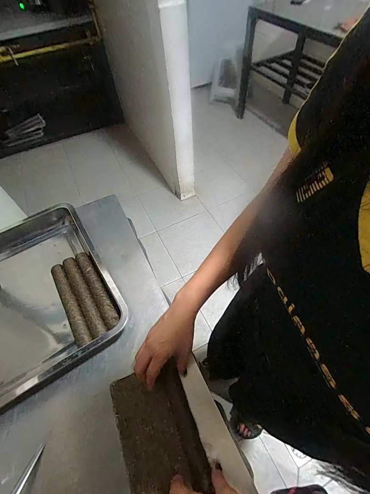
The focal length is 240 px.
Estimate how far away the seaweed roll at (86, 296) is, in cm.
51.6
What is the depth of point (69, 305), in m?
0.49
